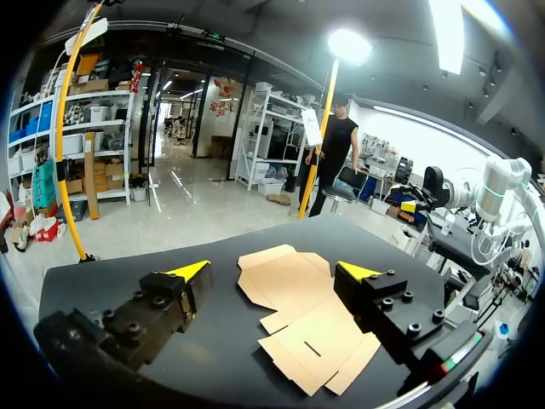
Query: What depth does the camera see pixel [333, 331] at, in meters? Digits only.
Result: 0.271
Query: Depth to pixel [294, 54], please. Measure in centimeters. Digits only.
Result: 276.8
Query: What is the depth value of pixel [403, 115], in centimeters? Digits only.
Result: 336.3
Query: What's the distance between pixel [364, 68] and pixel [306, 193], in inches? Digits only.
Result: 149.9
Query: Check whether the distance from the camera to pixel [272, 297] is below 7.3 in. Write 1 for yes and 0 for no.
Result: 0
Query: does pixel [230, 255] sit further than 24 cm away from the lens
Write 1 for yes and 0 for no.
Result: 1
